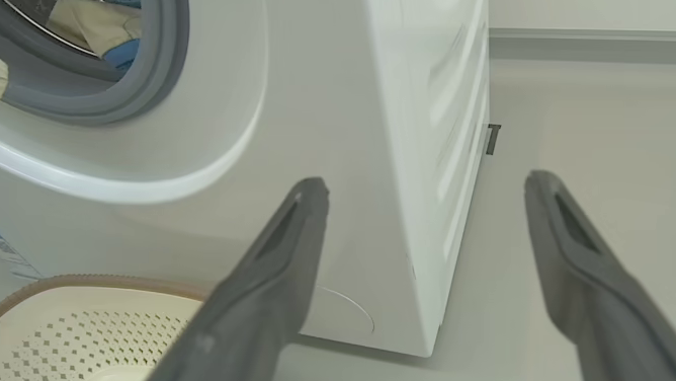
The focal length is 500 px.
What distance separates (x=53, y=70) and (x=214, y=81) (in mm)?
211

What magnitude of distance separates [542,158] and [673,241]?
214 millimetres

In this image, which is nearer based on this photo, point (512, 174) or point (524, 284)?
point (524, 284)

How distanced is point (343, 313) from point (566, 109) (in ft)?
1.749

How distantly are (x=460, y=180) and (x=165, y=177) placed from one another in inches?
12.39

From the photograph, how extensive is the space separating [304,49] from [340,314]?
0.299m

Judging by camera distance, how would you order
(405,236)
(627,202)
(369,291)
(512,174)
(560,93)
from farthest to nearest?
(560,93), (512,174), (627,202), (369,291), (405,236)

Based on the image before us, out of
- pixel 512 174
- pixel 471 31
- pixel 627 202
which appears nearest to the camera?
pixel 471 31

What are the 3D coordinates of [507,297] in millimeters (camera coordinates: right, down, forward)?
(199, 126, 579)

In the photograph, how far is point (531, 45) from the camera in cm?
94.9

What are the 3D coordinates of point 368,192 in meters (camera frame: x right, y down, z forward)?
(0.023, 0.001, 0.371)

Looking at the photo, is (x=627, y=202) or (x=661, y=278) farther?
(x=627, y=202)

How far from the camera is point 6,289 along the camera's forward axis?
78.0 centimetres

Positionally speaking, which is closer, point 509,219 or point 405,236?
point 405,236

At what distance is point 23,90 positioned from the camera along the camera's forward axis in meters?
0.474

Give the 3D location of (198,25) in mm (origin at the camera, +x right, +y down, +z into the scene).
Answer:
(-93, -111, 344)

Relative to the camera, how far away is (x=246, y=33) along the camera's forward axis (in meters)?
0.327

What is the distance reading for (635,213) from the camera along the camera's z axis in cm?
61.8

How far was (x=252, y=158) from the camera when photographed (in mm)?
388

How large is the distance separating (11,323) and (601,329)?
62.7 centimetres

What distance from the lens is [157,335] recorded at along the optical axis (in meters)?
0.580

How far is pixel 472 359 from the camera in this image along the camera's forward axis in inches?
21.32

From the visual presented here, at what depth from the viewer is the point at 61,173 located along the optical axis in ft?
1.738
